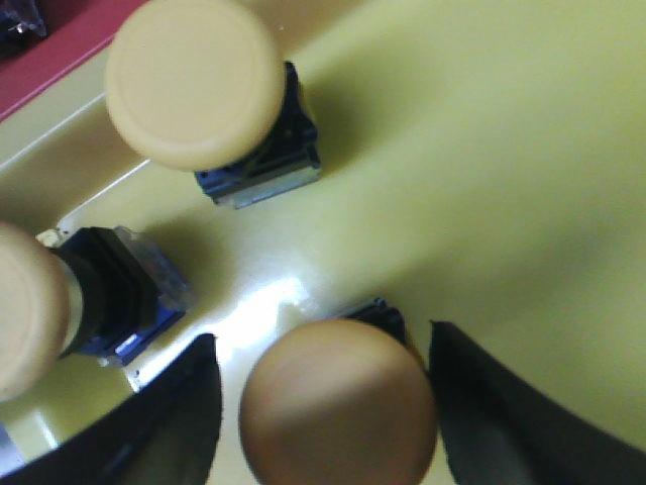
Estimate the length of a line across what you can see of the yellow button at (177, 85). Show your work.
Real size ≈ 3.9 cm
Edge pixels: (105, 85), (284, 85)
Size in the image = 284 - 105 = 179 px
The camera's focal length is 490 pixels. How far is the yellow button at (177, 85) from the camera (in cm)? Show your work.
Distance from the camera = focal length × real size / size in the image = 490 × 3.9 / 179 = 10.7 cm
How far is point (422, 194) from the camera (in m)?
0.17
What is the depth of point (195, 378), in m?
0.10
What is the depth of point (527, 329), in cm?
16.6
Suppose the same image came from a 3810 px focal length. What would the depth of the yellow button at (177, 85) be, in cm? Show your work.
Distance from the camera = focal length × real size / size in the image = 3810 × 3.9 / 179 = 83.0 cm
